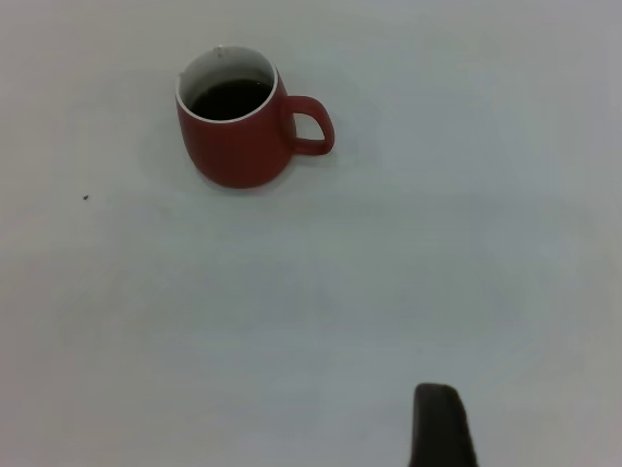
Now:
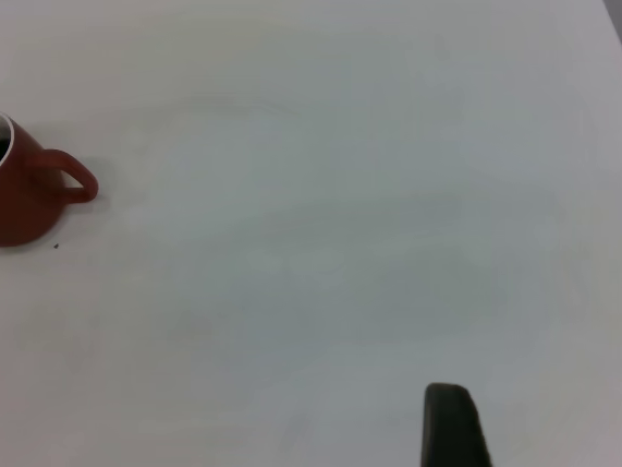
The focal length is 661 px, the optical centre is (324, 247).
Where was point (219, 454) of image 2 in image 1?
[224, 425]
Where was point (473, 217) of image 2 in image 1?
[504, 225]
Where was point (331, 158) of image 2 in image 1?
[369, 149]
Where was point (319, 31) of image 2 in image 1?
[372, 20]
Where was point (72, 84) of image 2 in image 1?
[120, 43]
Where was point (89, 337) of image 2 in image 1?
[109, 294]
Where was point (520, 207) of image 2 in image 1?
[553, 221]
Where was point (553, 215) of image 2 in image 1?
[586, 233]
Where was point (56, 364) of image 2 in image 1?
[73, 317]
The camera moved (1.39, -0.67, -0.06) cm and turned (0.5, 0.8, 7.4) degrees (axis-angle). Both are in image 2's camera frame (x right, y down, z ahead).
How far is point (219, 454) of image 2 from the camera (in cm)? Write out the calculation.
Same point in image 1: (224, 425)
Lens distortion: small
Corrected for the turn = (224, 425) rotated by (-0.5, -0.8, -7.4) degrees = (239, 444)
Shift in x = 239 - 219 = 20 px
Pixels from centre = 239 - 324 = -85 px
Depth = (focal length × move right - pixels from centre × move ahead) / shift = (661 × 1.39 - (-85) × (-0.06)) / 20 = (918.79 - 5.1) / 20 = 913.69 / 20 = 45.7 cm
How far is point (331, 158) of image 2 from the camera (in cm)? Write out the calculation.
Same point in image 1: (369, 149)
Lens distortion: small
Corrected for the turn = (369, 149) rotated by (-0.5, -0.8, -7.4) degrees = (347, 151)
Shift in x = 347 - 331 = 16 px
Pixels from centre = 347 - 324 = 23 px
Depth = (focal length × move right - pixels from centre × move ahead) / shift = (661 × 1.39 - 23 × (-0.06)) / 16 = (918.79 - (-1.38)) / 16 = 920.17 / 16 = 57.5 cm
